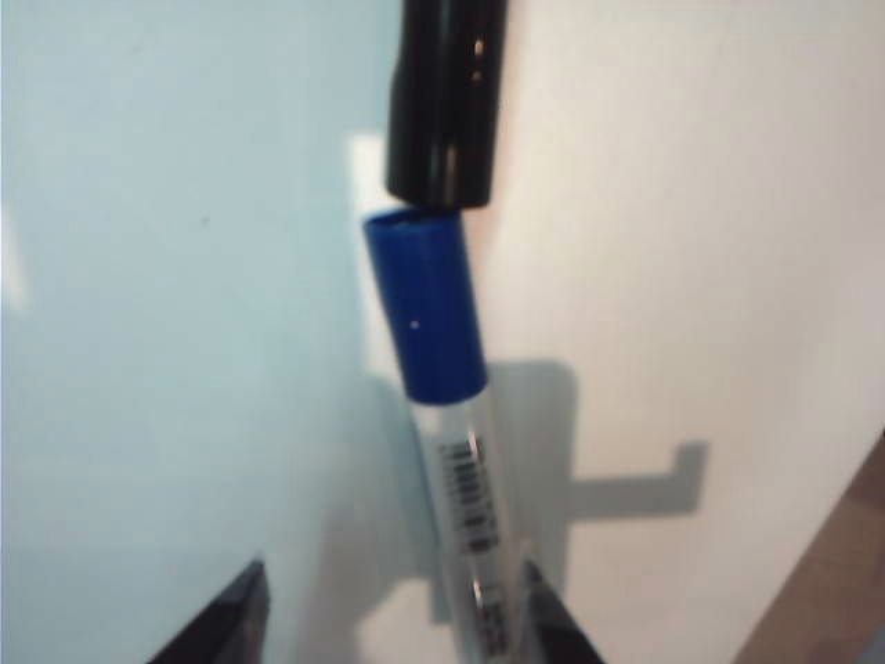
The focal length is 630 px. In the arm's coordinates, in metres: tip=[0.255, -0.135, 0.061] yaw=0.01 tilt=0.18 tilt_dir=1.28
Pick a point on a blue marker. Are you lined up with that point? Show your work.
Blue marker: at (430, 311)
Spot straight below the gripper: (400, 466)
Offset right in the picture ≈ 0.005 m
Offset up in the picture ≈ 0.037 m
Picture right, in the arm's axes = (cos(yaw), sin(yaw)) = (cos(0.01), sin(0.01)) = (1.000, 0.010)
Picture up, in the arm's axes = (-sin(yaw), cos(yaw)) = (-0.010, 1.000)
Move = offset right × picture right + offset up × picture up = 0.005 × (1.000, 0.010) + 0.037 × (-0.010, 1.000) = (0.005, 0.037) m
Target = tip + move = (0.255, -0.135) + (0.005, 0.037) = (0.260, -0.098) m
Distance to move = √(0.005² + 0.037²) = 0.037 m
Lined up (within 0.02 m)? 0.037 ≥ 0.02, so no
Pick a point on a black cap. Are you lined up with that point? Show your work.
Black cap: at (443, 112)
Spot straight below the gripper: (400, 466)
Offset right in the picture ≈ 0.007 m
Offset up in the picture ≈ 0.068 m
Picture right, in the arm's axes = (cos(yaw), sin(yaw)) = (cos(0.01), sin(0.01)) = (1.000, 0.010)
Picture up, in the arm's axes = (-sin(yaw), cos(yaw)) = (-0.010, 1.000)
Move = offset right × picture right + offset up × picture up = 0.007 × (1.000, 0.010) + 0.068 × (-0.010, 1.000) = (0.006, 0.068) m
Target = tip + move = (0.255, -0.135) + (0.006, 0.068) = (0.261, -0.067) m
Distance to move = √(0.006² + 0.068²) = 0.068 m
Lined up (within 0.02 m)? 0.068 ≥ 0.02, so no
